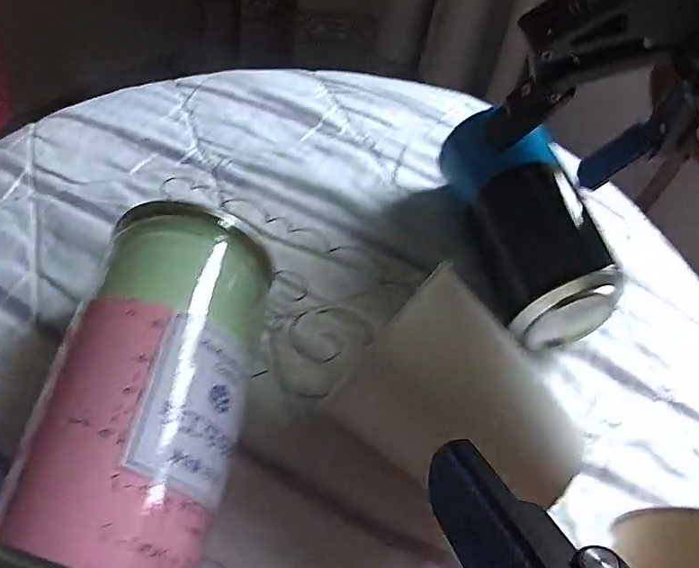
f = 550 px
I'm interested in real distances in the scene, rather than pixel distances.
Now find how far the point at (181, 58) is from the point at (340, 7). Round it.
~22 inches
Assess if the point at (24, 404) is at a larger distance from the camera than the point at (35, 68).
No
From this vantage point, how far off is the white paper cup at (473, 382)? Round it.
~7 inches
